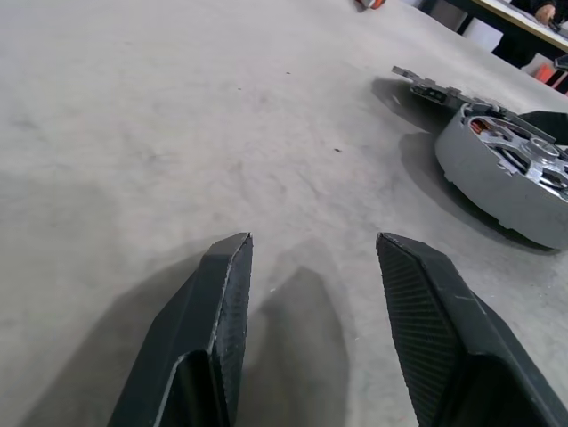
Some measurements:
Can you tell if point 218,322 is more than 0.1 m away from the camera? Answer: nope
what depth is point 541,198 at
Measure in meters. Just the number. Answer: 0.15
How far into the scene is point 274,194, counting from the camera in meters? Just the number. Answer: 0.13
